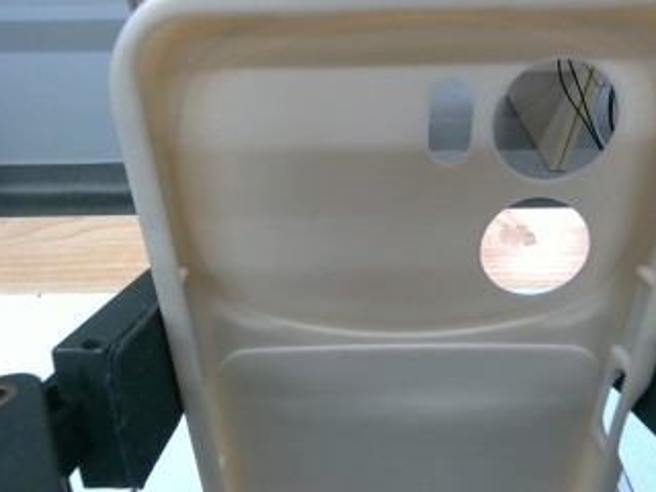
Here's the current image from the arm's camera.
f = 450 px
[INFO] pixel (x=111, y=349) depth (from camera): 2.4 in
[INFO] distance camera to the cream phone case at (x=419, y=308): 3.0 in
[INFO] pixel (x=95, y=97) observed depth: 50.7 in
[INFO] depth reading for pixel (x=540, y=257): 10.8 in
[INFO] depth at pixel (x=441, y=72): 2.4 in
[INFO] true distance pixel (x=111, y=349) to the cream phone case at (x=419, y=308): 1.9 in
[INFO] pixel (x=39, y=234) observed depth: 13.3 in
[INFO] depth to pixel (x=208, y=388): 3.2 in
